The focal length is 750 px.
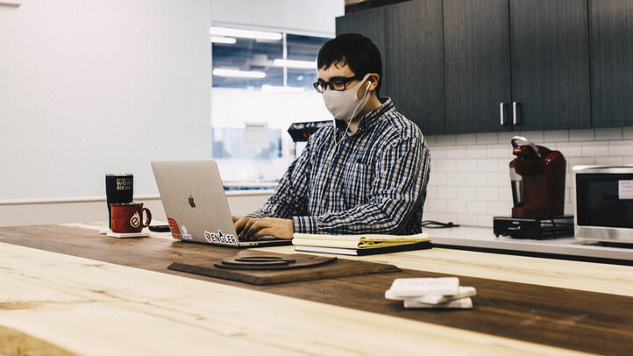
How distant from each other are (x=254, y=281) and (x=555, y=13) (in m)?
2.69

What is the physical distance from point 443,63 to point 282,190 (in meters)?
1.58

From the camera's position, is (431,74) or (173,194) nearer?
(173,194)

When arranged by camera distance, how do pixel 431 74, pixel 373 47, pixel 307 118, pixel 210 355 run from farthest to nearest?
pixel 307 118
pixel 431 74
pixel 373 47
pixel 210 355

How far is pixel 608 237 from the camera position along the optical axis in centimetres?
310

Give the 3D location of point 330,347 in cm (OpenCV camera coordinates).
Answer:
(2, 18, 81)

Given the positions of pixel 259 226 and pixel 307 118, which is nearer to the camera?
pixel 259 226

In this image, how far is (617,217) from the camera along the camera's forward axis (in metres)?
3.08

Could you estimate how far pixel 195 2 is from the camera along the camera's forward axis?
6.07 meters

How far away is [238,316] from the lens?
995 mm

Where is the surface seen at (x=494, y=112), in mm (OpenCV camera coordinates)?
(876, -323, 3733)

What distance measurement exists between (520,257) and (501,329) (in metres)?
0.82

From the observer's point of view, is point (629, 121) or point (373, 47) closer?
point (373, 47)

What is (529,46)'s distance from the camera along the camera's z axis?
360cm

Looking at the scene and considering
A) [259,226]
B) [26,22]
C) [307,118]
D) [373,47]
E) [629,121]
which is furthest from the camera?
[307,118]

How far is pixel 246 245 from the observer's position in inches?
75.6

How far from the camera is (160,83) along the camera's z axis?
588 centimetres

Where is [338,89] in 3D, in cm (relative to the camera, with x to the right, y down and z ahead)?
(7, -29, 249)

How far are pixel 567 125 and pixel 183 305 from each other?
2751 mm

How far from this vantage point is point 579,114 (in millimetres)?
3417

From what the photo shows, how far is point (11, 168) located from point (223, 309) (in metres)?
4.61

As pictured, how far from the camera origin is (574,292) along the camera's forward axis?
3.85 feet

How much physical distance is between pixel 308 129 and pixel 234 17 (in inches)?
90.7
